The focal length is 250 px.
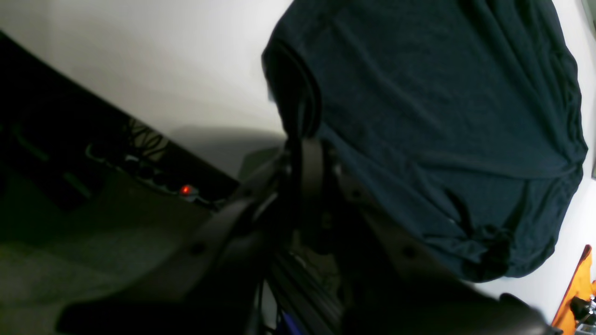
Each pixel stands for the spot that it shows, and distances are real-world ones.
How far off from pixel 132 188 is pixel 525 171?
941 mm

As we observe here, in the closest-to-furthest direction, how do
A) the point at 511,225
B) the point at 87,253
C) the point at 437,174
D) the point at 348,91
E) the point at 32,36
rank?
the point at 32,36 → the point at 348,91 → the point at 437,174 → the point at 511,225 → the point at 87,253

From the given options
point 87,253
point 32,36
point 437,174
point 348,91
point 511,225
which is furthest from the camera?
point 87,253

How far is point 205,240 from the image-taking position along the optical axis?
6.7cm

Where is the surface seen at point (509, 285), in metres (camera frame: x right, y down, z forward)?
(0.345, 0.194, 0.418)

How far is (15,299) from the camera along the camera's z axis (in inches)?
26.36

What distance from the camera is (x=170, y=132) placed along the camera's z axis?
0.536 ft

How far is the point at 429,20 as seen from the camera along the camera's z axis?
249 mm

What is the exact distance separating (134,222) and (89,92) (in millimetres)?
778

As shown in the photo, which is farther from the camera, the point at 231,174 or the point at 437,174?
the point at 437,174

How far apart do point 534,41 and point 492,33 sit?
0.102m

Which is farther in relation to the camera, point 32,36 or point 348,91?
point 348,91

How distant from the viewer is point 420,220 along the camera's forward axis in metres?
0.291

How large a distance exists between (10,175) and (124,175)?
0.818 feet

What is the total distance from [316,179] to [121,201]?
859 mm

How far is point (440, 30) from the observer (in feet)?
0.845

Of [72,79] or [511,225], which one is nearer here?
[72,79]

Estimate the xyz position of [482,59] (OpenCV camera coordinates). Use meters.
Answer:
(0.211, -0.130, 0.294)

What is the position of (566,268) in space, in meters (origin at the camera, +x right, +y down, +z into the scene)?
(0.552, 0.206, 0.518)

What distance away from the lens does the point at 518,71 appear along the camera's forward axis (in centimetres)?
32.5

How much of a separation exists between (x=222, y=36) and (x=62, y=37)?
0.086 meters

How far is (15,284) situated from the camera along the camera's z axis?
26.25 inches

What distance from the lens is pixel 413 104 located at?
25.7 cm
